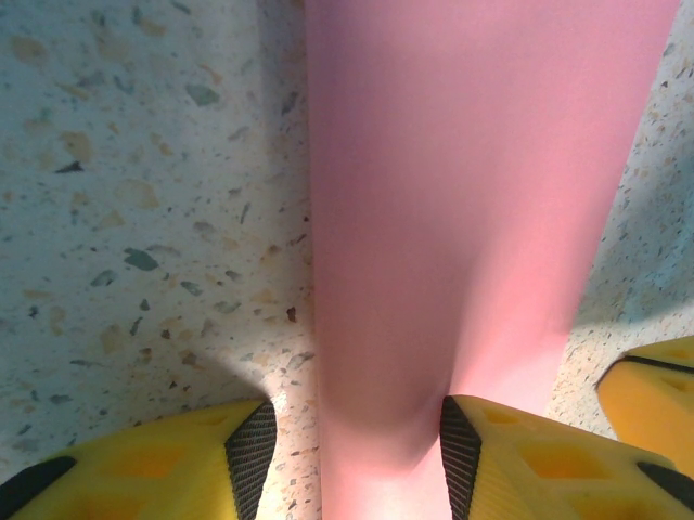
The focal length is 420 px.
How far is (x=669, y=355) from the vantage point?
0.377 feet

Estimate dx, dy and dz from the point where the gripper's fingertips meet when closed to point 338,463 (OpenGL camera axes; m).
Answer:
(-0.003, -0.016, -0.011)

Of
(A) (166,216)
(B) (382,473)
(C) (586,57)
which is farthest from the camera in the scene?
(B) (382,473)

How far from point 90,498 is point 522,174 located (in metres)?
0.10

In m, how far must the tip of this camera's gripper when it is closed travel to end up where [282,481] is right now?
0.03

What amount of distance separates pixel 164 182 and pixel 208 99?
1.4 cm

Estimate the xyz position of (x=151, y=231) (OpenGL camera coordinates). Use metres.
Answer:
(-0.030, 0.004, -0.064)

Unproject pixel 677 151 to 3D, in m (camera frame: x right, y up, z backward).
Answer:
(0.093, 0.031, -0.117)

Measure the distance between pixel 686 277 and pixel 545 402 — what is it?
7.3 cm

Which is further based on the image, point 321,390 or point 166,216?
point 321,390

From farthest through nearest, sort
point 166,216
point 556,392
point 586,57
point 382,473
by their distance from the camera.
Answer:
point 556,392 → point 382,473 → point 586,57 → point 166,216

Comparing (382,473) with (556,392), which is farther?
(556,392)

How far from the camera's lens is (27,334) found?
0.06 meters

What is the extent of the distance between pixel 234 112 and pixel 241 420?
5.3cm

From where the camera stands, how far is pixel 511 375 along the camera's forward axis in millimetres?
126

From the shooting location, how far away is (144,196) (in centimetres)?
6.1

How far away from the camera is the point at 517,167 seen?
9.0 centimetres

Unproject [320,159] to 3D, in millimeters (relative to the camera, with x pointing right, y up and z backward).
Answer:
(-4, 16, -70)

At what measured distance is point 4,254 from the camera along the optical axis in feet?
0.18

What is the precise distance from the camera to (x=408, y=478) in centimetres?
11.6

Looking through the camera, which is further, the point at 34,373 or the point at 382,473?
the point at 382,473

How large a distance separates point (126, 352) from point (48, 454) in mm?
23

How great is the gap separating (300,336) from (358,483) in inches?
1.97

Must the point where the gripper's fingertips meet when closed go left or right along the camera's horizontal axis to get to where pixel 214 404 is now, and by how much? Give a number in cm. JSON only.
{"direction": "left", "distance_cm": 2.8}

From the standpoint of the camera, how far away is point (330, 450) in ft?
0.34

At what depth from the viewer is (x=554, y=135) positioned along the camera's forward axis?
0.09 m

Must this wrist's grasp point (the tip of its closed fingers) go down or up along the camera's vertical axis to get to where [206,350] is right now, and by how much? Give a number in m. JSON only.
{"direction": "up", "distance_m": 0.018}
